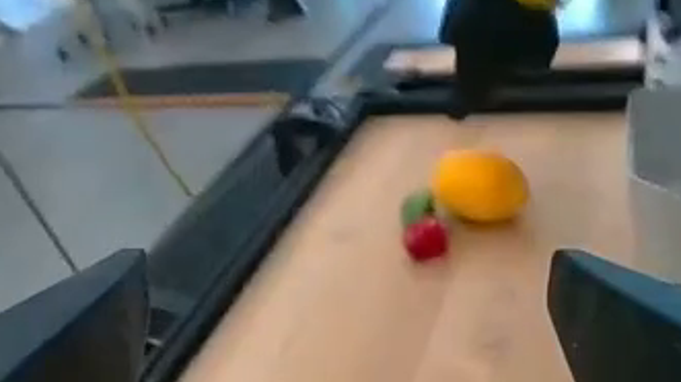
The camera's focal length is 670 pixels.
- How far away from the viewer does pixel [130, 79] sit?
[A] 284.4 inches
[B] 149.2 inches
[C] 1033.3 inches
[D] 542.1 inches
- [B] 149.2 inches
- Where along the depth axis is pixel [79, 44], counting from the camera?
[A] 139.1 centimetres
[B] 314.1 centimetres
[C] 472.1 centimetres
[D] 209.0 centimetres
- [C] 472.1 centimetres
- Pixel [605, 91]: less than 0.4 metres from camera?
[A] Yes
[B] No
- [B] No
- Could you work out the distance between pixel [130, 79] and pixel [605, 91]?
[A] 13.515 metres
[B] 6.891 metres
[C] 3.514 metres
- [C] 3.514 metres
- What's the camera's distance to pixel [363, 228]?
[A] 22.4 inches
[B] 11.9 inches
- [A] 22.4 inches
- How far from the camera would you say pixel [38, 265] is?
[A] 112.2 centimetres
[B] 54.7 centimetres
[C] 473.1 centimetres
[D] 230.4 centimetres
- [D] 230.4 centimetres
